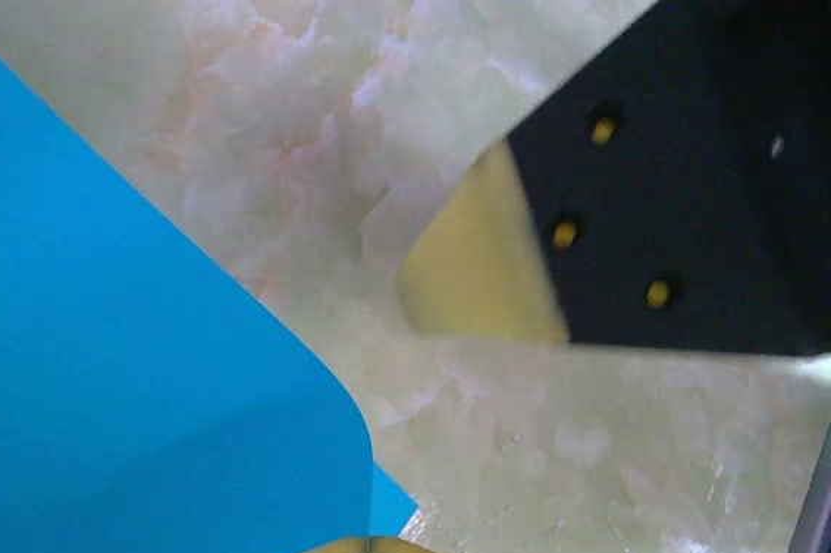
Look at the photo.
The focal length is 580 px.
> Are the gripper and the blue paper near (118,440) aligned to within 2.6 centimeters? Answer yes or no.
No
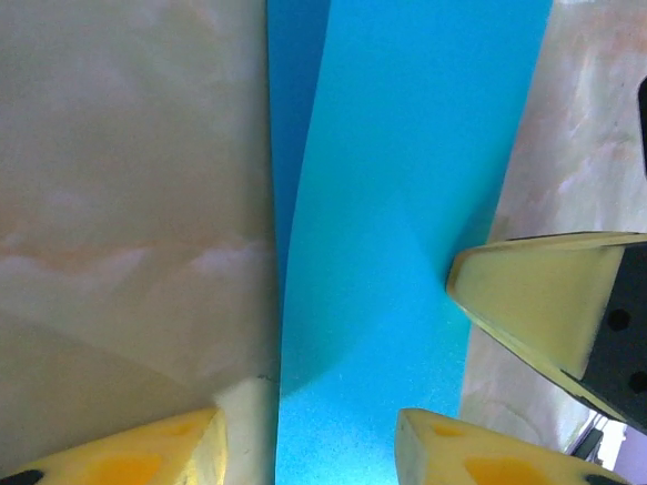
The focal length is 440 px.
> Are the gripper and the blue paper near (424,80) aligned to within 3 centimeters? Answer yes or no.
No
